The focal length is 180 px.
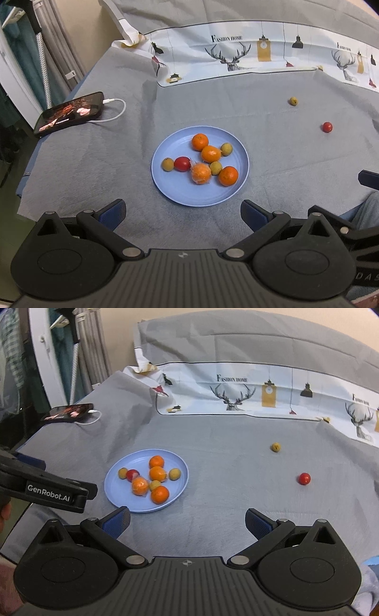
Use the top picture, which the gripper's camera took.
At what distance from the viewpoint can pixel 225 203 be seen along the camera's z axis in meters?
0.320

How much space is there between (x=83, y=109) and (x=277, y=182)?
41.0 cm

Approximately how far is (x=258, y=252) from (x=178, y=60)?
2.327 ft

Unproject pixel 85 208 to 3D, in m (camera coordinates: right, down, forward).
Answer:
(-0.142, 0.071, 0.214)

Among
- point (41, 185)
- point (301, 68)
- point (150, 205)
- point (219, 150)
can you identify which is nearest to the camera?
point (41, 185)

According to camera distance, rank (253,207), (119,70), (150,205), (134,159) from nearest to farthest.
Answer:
(253,207), (150,205), (134,159), (119,70)

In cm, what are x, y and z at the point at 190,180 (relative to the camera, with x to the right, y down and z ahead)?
(1.2, 4.4, 35.3)

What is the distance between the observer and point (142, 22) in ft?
1.682

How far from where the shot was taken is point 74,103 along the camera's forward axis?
0.971ft

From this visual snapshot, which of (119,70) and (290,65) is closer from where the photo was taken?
(119,70)

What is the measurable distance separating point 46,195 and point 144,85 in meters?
0.361

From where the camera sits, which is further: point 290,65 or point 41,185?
point 290,65

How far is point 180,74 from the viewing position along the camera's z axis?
631 mm

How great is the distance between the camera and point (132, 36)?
1.415ft

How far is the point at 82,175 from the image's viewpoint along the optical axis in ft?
0.764

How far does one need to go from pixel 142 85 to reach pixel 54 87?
58.1 cm

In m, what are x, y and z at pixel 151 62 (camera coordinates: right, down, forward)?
(-0.097, -0.279, 0.456)

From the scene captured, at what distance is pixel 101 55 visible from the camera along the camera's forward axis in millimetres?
795

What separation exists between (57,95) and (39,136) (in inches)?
22.96

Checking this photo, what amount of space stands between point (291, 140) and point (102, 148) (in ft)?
1.382

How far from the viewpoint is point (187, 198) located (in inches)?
12.88

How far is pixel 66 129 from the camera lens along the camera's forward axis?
10.45 inches

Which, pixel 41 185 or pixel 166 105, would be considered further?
pixel 166 105
